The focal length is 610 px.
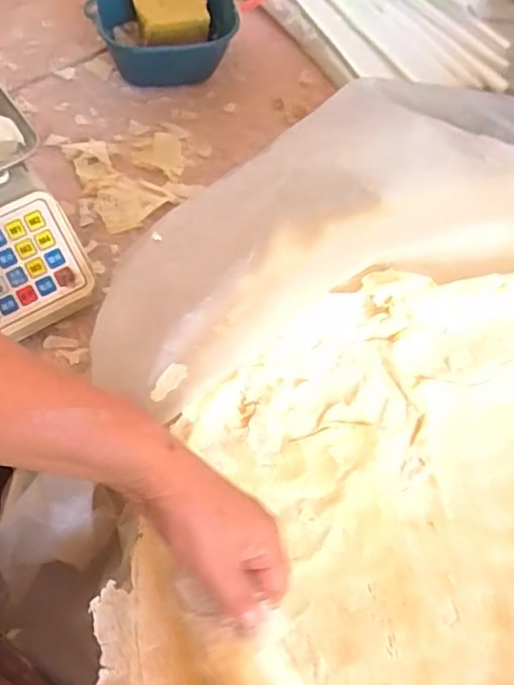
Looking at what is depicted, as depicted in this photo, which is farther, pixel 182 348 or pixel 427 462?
pixel 427 462

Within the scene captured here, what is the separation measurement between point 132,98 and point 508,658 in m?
0.634

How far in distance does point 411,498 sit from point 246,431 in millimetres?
137

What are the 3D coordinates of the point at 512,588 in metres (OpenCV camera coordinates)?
(0.185, 0.182, 0.455)

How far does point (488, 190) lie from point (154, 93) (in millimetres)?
395

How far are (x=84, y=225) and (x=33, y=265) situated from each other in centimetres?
11.0

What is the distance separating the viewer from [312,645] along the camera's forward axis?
0.396 metres

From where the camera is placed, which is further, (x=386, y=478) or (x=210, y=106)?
(x=210, y=106)

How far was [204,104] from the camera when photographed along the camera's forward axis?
69.1cm

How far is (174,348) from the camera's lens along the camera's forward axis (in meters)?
0.436

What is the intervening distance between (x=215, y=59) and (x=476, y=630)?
1.947ft

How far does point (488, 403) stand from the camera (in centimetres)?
49.8

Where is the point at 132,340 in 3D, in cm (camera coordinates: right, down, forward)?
(-9.2, 0.0, 43.7)

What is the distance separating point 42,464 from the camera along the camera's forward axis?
306mm

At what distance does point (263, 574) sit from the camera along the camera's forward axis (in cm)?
33.5

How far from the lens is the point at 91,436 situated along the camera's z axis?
292 millimetres

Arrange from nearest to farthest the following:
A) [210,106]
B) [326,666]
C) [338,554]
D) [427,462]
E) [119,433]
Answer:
[119,433]
[326,666]
[338,554]
[427,462]
[210,106]

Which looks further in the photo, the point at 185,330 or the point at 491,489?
the point at 491,489

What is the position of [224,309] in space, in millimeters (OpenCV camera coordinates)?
(-25, -22, 444)

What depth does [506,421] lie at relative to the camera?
1.630ft

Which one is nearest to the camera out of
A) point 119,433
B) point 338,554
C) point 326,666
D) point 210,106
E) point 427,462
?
point 119,433

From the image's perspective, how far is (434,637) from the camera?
42.3cm

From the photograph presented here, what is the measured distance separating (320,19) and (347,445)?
0.498 metres
